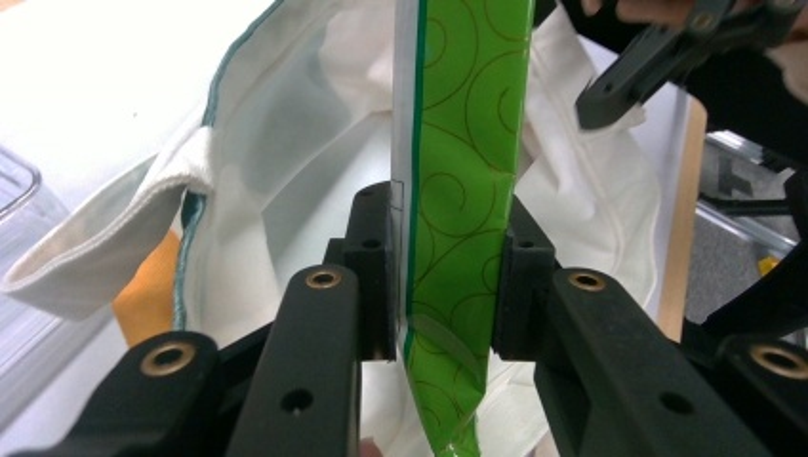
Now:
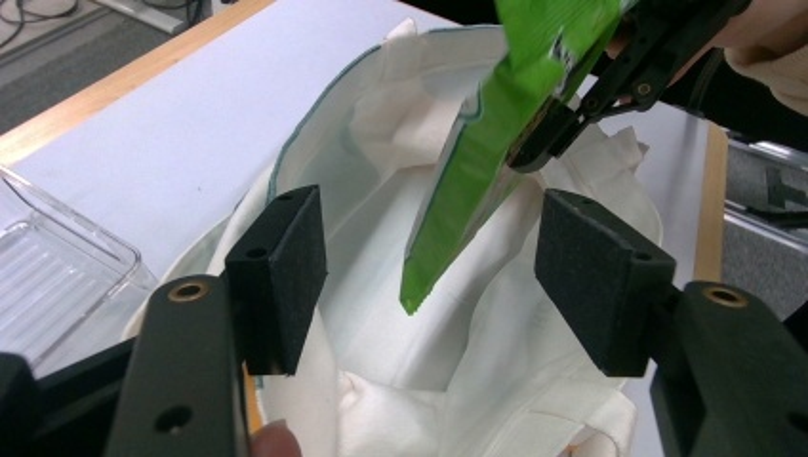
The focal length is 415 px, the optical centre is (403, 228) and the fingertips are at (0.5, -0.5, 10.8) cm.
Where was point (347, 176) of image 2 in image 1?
[314, 111]
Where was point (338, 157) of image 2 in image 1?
[304, 88]
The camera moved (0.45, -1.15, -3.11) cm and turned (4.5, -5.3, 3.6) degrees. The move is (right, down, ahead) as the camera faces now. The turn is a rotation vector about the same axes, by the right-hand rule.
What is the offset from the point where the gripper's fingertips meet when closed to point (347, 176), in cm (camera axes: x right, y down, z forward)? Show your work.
Same point in image 1: (314, 111)
Lens distortion: small
With the camera's turn undone = (314, 111) rotated by (-4.5, 5.3, -3.6) degrees = (349, 151)
Shift in y = 151 - 176 = -25 px
Pixels from centre = 151 - 228 = -77 px
Depth = (focal length × move down - pixels from centre × move ahead) / shift = (415 × (-1.15) - (-77) × (-3.11)) / (-25) = (-477.25 - 239.47) / (-25) = -716.72 / (-25) = 28.7 cm
Right of the camera = (x - centre x) × depth / focal length = (347 - 403) × 28.7 / 415 = -3.9 cm
Down from the camera = (y - centre y) × depth / focal length = (176 - 228) × 28.7 / 415 = -3.6 cm
From the fingertips = (right, down, depth) - fingertips = (-3.9, -3.6, 28.7) - (0.5, -0.5, 10.8) = (-4.4, -3.1, 17.9) cm
Between the fingers? no
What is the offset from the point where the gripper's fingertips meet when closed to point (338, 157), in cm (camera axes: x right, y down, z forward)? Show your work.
Same point in image 1: (304, 88)
Lens distortion: small
With the camera's turn undone = (304, 88) rotated by (-4.5, 5.3, -3.6) degrees = (338, 131)
Shift in y = 131 - 157 = -26 px
Pixels from centre = 131 - 228 = -97 px
Depth = (focal length × move down - pixels from centre × move ahead) / shift = (415 × (-1.15) - (-97) × (-3.11)) / (-26) = (-477.25 - 301.67) / (-26) = -778.92 / (-26) = 30.0 cm
Right of the camera = (x - centre x) × depth / focal length = (338 - 403) × 30.0 / 415 = -4.7 cm
Down from the camera = (y - centre y) × depth / focal length = (157 - 228) × 30.0 / 415 = -5.1 cm
From the fingertips = (right, down, depth) - fingertips = (-4.7, -5.1, 30.0) - (0.5, -0.5, 10.8) = (-5.2, -4.6, 19.2) cm
Between the fingers? no
